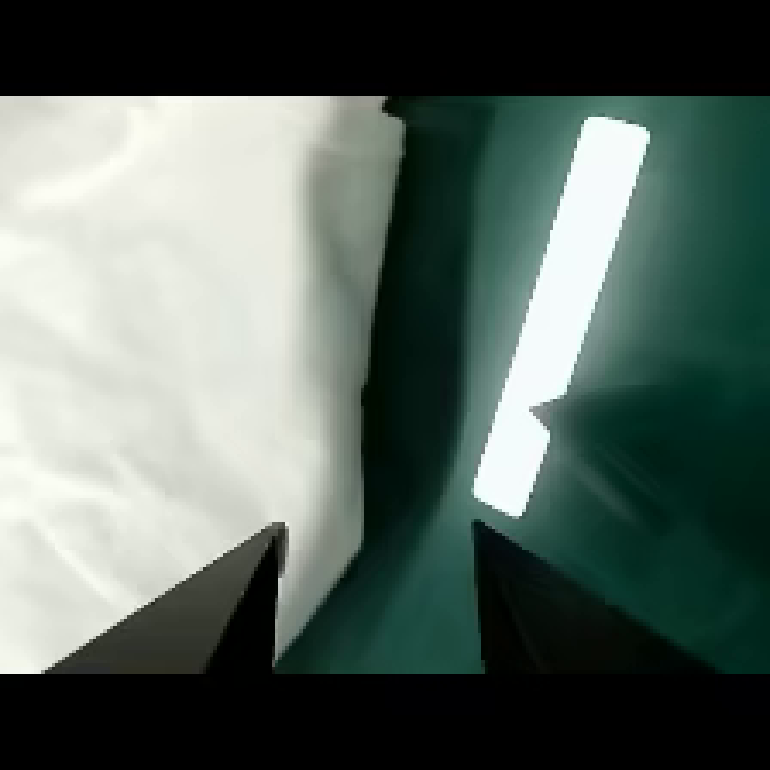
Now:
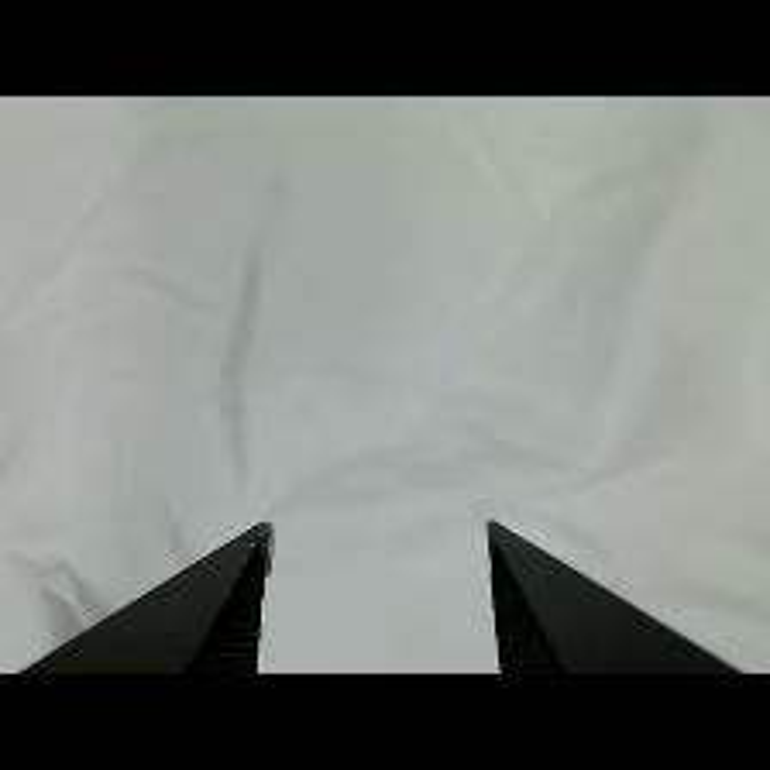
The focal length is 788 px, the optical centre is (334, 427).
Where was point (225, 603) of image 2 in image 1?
on the gripper
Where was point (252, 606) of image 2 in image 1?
on the gripper
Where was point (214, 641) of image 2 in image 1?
on the gripper
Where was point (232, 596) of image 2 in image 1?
on the gripper
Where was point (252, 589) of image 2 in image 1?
on the gripper
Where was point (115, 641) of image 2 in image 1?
on the gripper
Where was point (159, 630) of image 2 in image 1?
on the gripper
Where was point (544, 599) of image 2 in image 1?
on the gripper
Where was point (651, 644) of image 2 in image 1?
on the gripper
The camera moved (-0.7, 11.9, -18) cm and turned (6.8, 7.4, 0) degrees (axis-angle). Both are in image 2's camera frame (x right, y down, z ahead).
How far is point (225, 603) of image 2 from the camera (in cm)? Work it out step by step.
Same point in image 1: it moves with the camera, so can't triangulate
Depth by eye ≈ 13.3 cm
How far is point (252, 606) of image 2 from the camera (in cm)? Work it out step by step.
Same point in image 1: it moves with the camera, so can't triangulate
Depth by eye ≈ 15.3 cm
